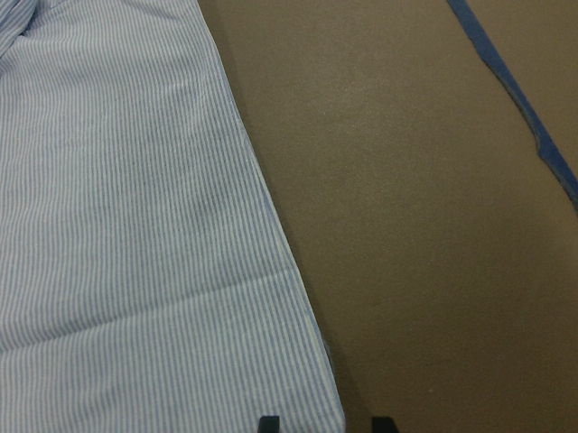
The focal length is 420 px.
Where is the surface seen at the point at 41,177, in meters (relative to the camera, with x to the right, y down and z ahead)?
(-0.142, -0.022, 0.239)

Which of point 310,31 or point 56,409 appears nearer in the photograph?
point 56,409

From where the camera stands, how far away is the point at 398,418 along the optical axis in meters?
0.159

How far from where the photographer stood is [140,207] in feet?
0.713

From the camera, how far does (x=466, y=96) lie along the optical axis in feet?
0.710

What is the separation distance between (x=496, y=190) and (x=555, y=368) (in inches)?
3.06

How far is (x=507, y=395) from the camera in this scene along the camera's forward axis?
0.157 metres

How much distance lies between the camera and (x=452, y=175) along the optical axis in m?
0.199

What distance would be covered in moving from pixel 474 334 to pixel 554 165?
0.089 m

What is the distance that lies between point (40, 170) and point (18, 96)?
6.9cm

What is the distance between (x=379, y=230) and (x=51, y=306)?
16.0cm

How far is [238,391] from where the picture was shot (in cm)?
17.0

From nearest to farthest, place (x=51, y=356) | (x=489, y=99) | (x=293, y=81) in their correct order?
(x=51, y=356)
(x=489, y=99)
(x=293, y=81)

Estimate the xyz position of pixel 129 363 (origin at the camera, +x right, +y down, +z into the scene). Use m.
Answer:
(-0.070, 0.065, 0.182)

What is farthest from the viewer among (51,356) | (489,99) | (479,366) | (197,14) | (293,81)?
(197,14)

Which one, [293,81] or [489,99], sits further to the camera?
[293,81]

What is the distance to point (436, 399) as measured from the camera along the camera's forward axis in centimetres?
16.0

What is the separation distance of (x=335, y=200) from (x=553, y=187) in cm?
9.8

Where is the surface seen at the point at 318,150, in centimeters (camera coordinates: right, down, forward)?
(1.5, -3.4, 21.7)

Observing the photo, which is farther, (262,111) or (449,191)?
(262,111)

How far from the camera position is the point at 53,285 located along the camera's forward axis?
20.5 cm

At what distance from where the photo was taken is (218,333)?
0.182 meters
